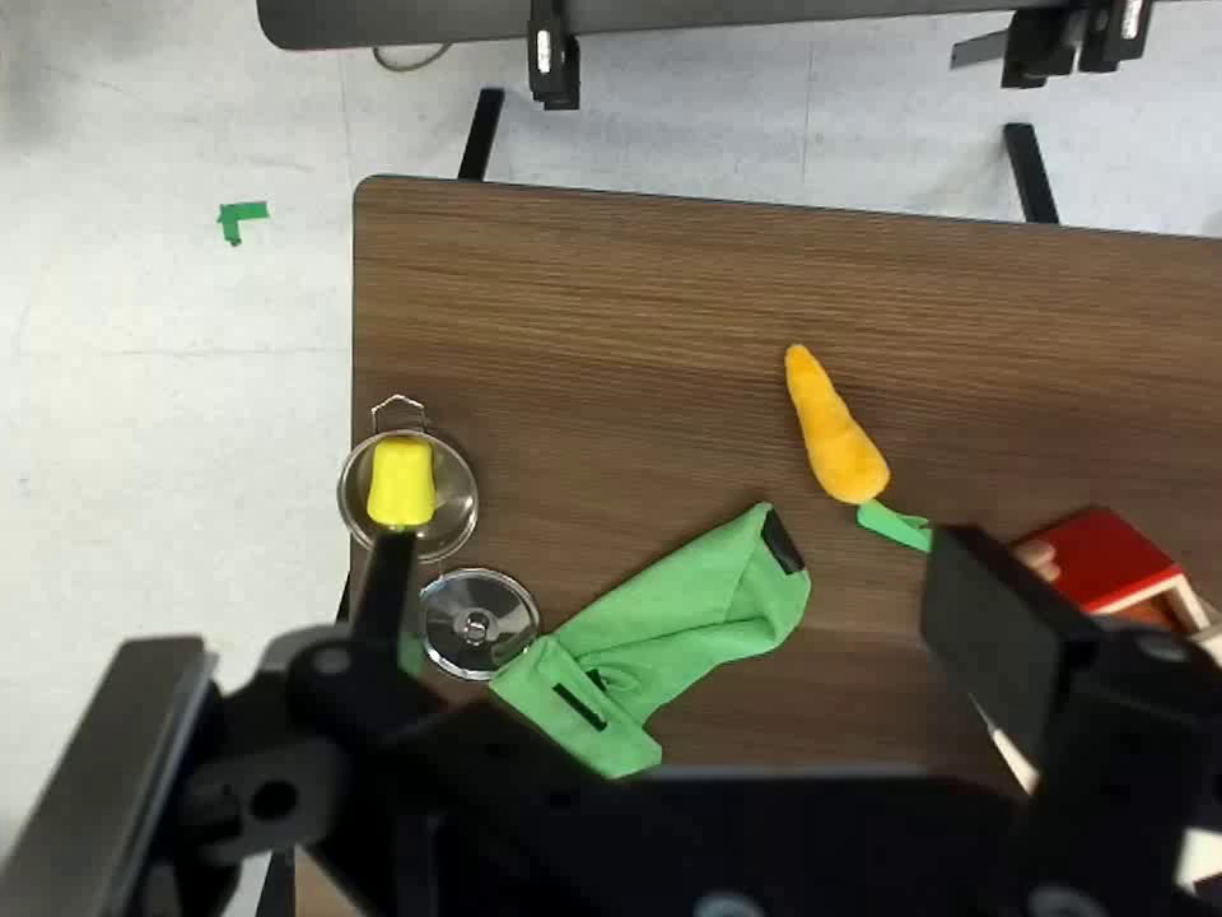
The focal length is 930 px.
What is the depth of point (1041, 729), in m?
0.13
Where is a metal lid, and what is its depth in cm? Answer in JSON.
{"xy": [483, 622], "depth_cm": 70.6}
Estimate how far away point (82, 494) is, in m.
1.71
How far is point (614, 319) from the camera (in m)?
0.61
